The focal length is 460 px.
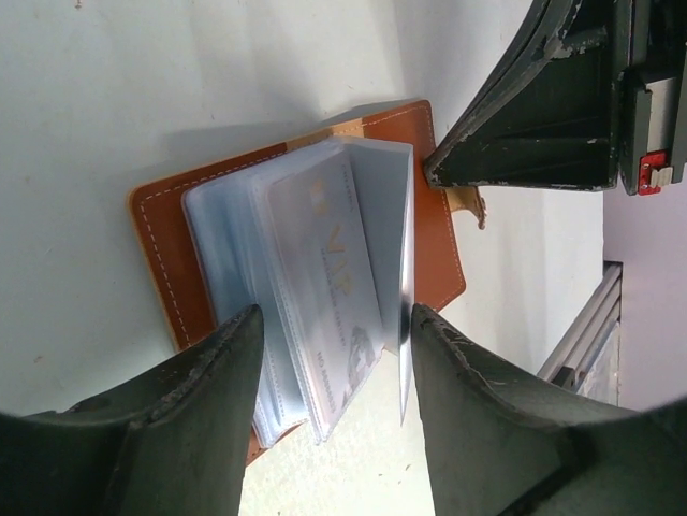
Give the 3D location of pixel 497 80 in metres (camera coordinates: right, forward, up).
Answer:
(0.064, 0.192, 0.074)

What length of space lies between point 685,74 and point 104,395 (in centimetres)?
18.0

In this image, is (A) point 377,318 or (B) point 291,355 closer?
(B) point 291,355

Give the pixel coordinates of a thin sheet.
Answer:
(406, 301)

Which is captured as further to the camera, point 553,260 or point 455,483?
point 553,260

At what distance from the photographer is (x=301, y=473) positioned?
188 mm

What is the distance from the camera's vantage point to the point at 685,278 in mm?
537

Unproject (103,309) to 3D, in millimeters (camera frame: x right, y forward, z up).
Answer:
(-65, 125, -14)

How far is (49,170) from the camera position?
0.368 ft

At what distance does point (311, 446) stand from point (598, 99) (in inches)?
7.04

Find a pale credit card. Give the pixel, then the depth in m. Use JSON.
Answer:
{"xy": [330, 269], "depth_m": 0.154}

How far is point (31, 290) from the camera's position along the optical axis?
4.39 inches

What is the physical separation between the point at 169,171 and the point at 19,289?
0.049 metres

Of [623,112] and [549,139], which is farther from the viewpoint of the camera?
[549,139]

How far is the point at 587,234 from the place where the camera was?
46.1 centimetres

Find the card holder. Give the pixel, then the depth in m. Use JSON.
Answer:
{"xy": [163, 237], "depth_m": 0.134}

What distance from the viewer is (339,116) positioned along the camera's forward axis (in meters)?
0.185

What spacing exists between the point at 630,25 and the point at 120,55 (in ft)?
0.502

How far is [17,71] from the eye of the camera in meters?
0.106

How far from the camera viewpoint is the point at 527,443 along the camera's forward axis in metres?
0.056
